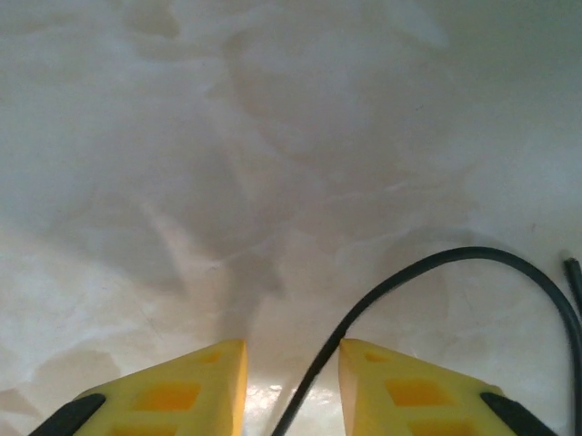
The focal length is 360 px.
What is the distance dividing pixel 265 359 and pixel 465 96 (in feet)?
0.298

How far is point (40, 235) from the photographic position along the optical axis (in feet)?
0.326

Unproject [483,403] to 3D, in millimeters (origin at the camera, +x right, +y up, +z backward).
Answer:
(33, -31, -60)

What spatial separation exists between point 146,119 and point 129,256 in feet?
0.125

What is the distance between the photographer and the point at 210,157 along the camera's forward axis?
0.097m

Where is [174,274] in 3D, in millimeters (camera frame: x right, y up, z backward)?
(-33, -15, -100)

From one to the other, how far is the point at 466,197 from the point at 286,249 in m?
0.051

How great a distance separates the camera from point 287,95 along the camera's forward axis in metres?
0.095

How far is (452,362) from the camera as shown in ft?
0.336

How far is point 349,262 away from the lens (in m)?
0.099

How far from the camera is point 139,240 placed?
99 millimetres

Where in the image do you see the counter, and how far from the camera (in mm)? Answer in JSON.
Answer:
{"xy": [273, 136], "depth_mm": 96}

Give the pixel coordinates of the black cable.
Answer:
[408,269]

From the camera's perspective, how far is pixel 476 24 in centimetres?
9.2

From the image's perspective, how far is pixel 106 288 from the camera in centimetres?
10.1

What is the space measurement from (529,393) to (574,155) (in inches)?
2.71
